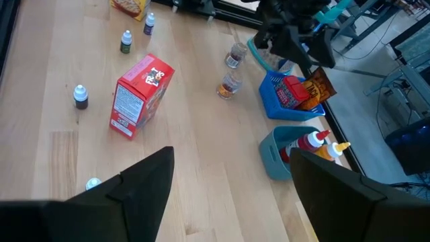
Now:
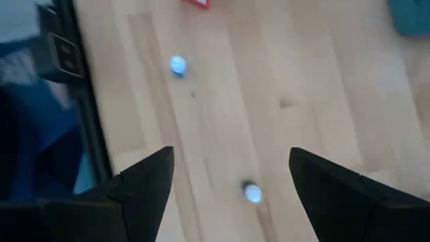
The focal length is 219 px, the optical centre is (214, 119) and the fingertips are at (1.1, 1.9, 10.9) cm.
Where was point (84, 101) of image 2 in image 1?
out of view
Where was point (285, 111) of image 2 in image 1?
[190, 237]
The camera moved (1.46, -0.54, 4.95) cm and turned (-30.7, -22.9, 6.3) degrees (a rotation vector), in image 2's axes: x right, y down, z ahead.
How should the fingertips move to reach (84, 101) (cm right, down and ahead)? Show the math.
Same point in image 1: out of view, so can't triangulate
Depth ≈ 28.2 cm
Right of the camera = (x - centre x) · depth / focal length = (84 - 214) · 28.2 / 219 = -16.7 cm
Down from the camera = (y - centre y) · depth / focal length = (101 - 119) · 28.2 / 219 = -2.3 cm
Offset = (right, down, depth) - fingertips = (-16.7, -2.3, 28.2) - (1.1, 1.9, 10.9) = (-17.8, -4.2, 17.3) cm
Would the fingertips close on that exact spot? no
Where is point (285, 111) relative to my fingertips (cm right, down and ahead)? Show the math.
Same point in image 1: (190, 237)
Lens distortion: small
Without the rotation = (190, 237) rotated by (30.7, 22.9, -6.3) degrees = (285, 108)
Shift in y = 108 - 111 = -3 px, too small to triangulate
Depth ≈ 29.7 cm
Right of the camera = (x - centre x) · depth / focal length = (285 - 214) · 29.7 / 219 = 9.6 cm
Down from the camera = (y - centre y) · depth / focal length = (111 - 119) · 29.7 / 219 = -1.1 cm
Offset = (right, down, depth) - fingertips = (9.6, -1.1, 29.7) - (1.1, 1.9, 10.9) = (8.5, -3.0, 18.8) cm
Would the fingertips close on that exact spot? no
